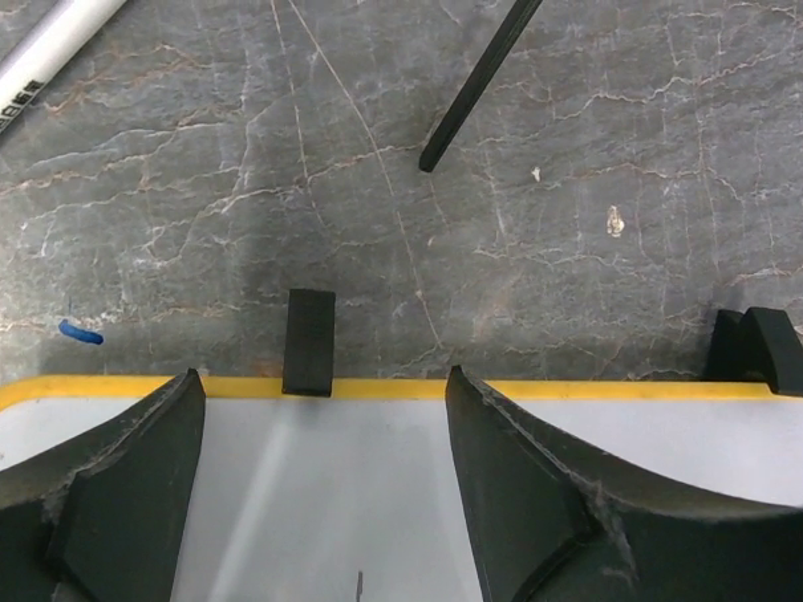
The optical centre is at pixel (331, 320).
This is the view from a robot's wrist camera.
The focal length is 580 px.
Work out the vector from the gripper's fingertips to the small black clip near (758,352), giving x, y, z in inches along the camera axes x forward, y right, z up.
[1.5, 5.6, 0.2]
